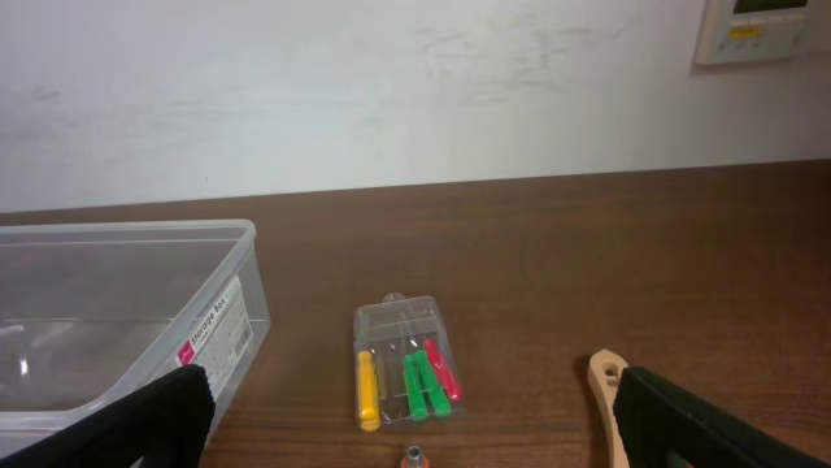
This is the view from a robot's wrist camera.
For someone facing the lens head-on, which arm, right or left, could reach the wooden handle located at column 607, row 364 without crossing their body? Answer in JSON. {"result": "left"}
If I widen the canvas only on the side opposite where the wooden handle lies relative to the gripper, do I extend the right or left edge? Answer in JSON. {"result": "left"}
